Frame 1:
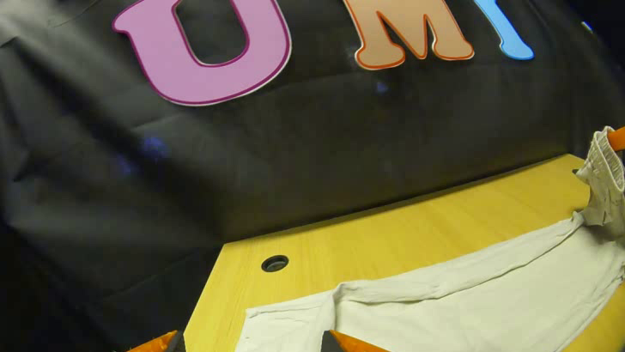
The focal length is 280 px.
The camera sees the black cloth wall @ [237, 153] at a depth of 49.1 cm.
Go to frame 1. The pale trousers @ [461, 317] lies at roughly 23.7 cm from the camera.
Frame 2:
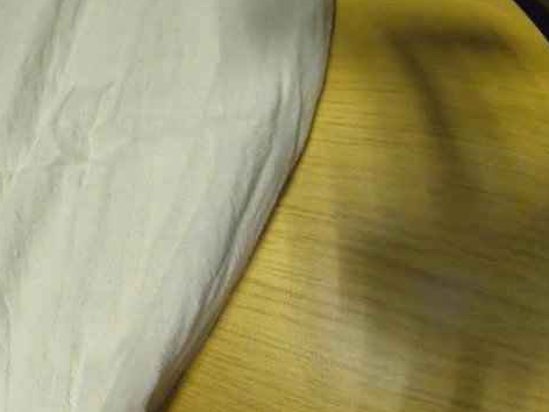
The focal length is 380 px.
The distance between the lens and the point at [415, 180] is 10.1 cm.
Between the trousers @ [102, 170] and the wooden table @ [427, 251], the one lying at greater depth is the trousers.
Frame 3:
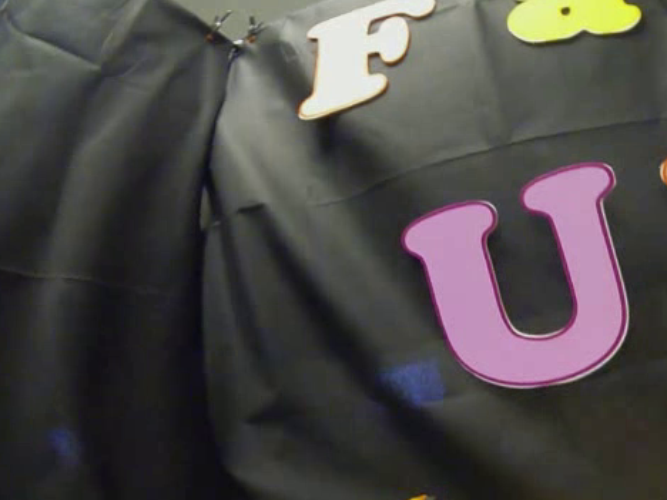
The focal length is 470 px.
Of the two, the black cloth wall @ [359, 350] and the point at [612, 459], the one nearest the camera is the point at [612, 459].
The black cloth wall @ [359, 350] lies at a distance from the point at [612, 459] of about 40.3 cm.
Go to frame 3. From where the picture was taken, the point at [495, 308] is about 56.5 cm away.
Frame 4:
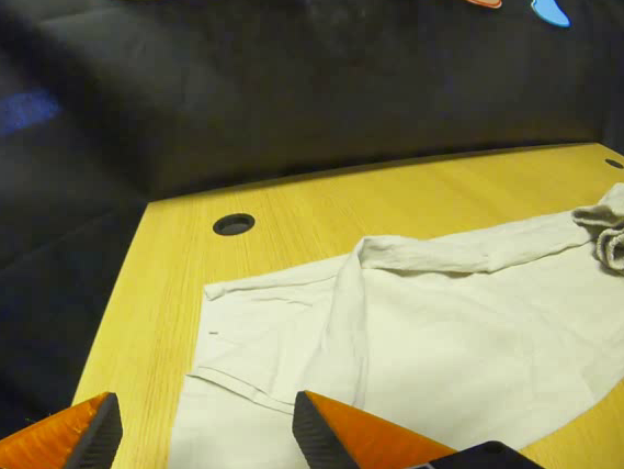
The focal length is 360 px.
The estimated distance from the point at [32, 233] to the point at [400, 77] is 60.6 cm.
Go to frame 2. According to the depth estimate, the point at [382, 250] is 10.0 cm from the camera.
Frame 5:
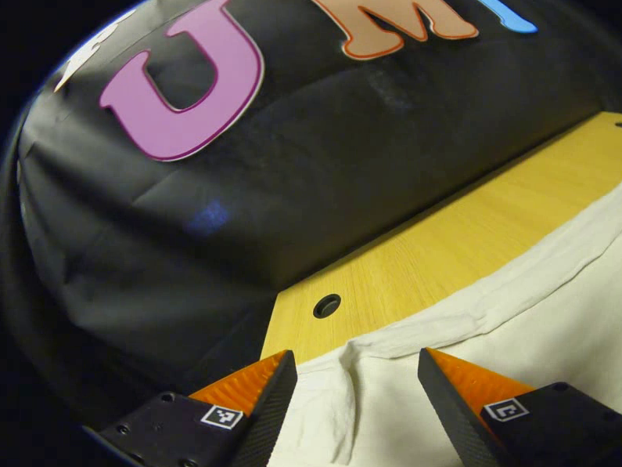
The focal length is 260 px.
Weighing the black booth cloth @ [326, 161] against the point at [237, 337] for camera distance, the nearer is the black booth cloth @ [326, 161].
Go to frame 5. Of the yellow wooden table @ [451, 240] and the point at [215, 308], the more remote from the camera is the point at [215, 308].
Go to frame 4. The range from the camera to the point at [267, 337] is 24.1 cm.
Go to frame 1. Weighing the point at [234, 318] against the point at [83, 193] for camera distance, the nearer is the point at [234, 318].
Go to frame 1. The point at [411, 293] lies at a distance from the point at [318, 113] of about 36.3 cm.
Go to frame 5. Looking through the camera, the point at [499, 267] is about 21.5 cm away.
